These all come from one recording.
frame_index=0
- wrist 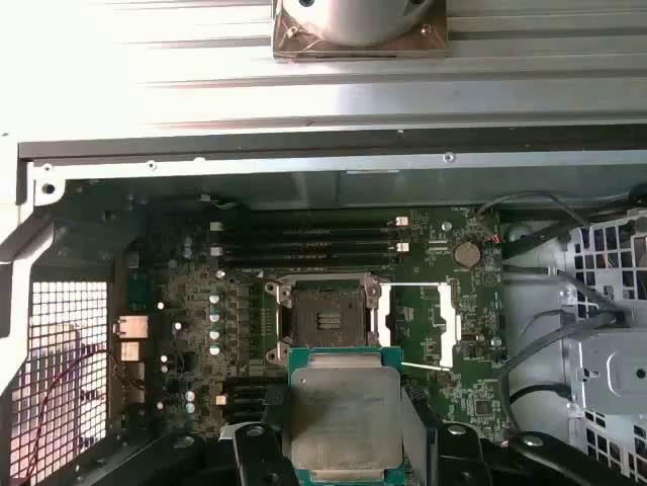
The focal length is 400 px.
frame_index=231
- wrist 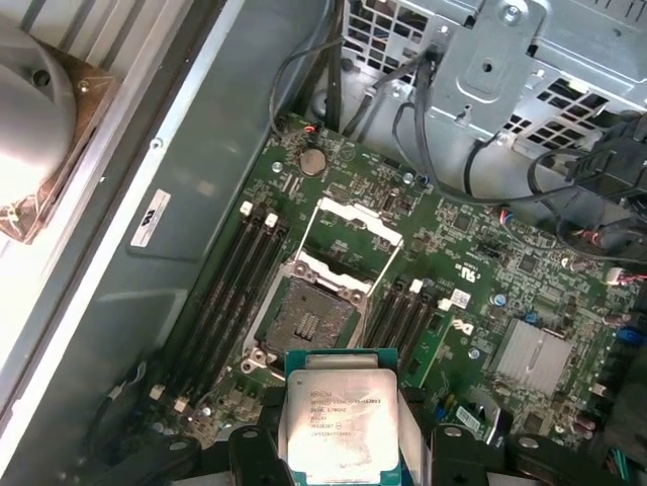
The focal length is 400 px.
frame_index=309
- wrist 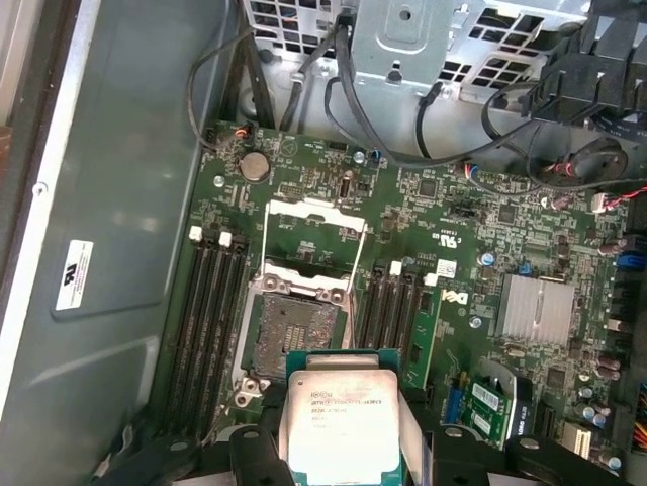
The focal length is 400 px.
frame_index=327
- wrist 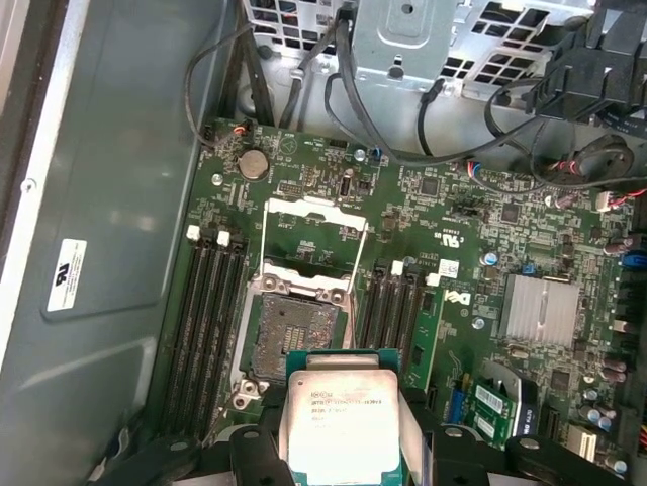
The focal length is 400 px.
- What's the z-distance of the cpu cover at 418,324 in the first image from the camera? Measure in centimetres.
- 32.5 centimetres
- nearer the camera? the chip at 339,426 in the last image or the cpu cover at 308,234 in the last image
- the chip
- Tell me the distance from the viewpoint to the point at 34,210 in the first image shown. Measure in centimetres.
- 19.0 centimetres
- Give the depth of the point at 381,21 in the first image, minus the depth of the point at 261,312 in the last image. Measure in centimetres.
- 6.3 centimetres
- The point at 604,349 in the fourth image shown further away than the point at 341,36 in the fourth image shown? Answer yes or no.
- yes
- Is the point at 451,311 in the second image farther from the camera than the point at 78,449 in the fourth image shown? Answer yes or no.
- yes
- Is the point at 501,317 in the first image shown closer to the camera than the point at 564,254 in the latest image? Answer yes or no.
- no
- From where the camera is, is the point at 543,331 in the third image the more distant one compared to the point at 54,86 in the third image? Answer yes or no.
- yes
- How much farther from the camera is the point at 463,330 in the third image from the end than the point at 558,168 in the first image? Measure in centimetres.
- 6.6 centimetres
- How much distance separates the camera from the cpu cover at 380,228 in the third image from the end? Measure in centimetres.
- 30.5 centimetres
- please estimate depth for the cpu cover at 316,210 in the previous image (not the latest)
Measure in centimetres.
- 28.2 centimetres
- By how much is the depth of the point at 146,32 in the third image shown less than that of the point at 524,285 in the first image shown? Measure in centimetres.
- 14.9 centimetres
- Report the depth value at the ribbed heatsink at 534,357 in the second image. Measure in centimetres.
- 28.8 centimetres
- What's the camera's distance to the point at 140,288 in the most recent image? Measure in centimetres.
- 23.6 centimetres
